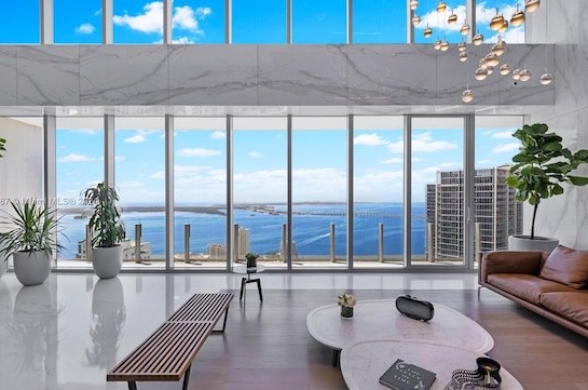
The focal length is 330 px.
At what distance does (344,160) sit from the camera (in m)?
6.07

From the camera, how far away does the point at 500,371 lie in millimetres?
2003

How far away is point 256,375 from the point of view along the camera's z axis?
8.46 feet

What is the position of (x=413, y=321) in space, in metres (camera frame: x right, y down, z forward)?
(1.11, 1.17, 3.03)

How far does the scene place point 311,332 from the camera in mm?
2837

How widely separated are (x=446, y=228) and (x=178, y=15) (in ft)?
19.9

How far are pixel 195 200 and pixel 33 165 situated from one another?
2.92 metres

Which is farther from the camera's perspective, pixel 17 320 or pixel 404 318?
pixel 17 320

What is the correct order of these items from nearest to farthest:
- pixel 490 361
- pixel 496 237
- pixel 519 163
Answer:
pixel 490 361, pixel 519 163, pixel 496 237

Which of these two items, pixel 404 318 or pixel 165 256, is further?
pixel 165 256

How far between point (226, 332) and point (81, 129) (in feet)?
16.4

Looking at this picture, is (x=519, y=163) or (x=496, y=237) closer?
(x=519, y=163)

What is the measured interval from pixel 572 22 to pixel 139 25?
272 inches

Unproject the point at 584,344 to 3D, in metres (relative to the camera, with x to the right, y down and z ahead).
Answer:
(2.71, 1.39, 3.00)

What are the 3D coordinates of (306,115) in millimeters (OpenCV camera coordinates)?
(238, -1428, 6031)

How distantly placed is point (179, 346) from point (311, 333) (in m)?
1.08

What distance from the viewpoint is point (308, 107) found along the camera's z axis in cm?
556

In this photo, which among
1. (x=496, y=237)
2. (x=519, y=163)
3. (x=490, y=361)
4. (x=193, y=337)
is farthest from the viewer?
(x=496, y=237)

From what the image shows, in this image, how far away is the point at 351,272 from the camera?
5.90m

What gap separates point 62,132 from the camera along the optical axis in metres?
6.22

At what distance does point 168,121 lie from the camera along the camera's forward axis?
6.13 metres

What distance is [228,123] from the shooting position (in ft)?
19.9

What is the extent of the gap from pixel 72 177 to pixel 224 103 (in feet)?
10.4
